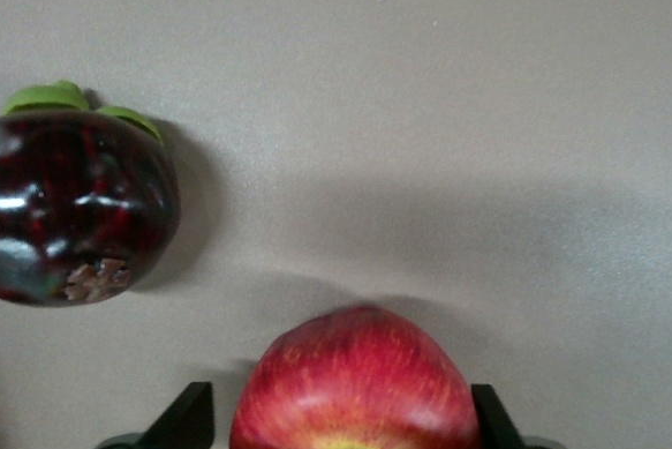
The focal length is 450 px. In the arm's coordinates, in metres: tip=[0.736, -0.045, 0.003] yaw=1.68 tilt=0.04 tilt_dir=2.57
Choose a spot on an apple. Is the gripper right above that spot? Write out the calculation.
Apple: pixel (356, 420)
Spot straight below the gripper: (341, 409)
Error right in the picture: about 0.007 m
Error up in the picture: about 0.020 m (measured parallel to the ground, though from here the point appears below the landing spot)
Picture right, in the arm's axes = (cos(yaw), sin(yaw)) = (cos(1.68), sin(1.68)) = (-0.109, 0.994)
Picture up, in the arm's axes = (-sin(yaw), cos(yaw)) = (-0.994, -0.109)
Move = error right * picture right + error up * picture up = 0.007 * (-0.109, 0.994) + 0.020 * (-0.994, -0.109) = (-0.021, 0.005) m
New position = tip + move = (0.736, -0.045) + (-0.021, 0.005) = (0.715, -0.040) m
Length of the move = sqrt((-0.021)^2 + 0.005^2) = 0.022 m
Lined up (within 0.02 m)? 0.022 >= 0.02, so no
